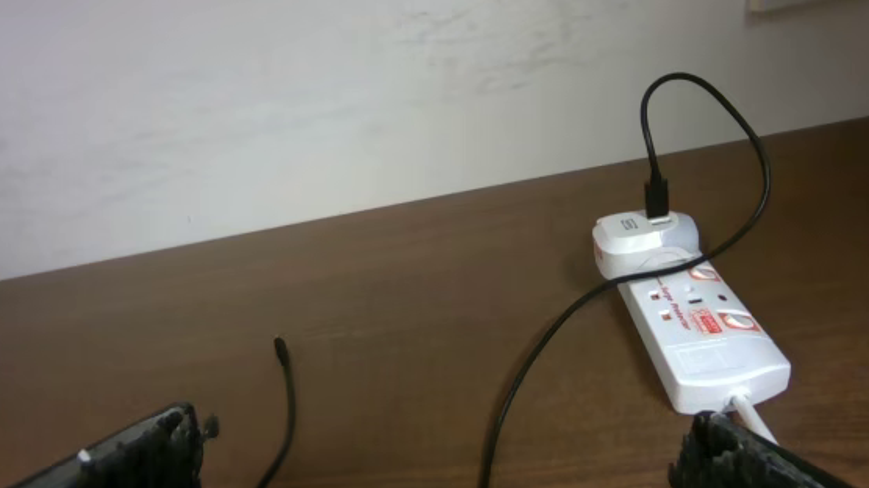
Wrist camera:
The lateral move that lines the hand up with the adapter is 0.15 metres to the right.
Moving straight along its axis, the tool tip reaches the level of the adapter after 0.16 metres.
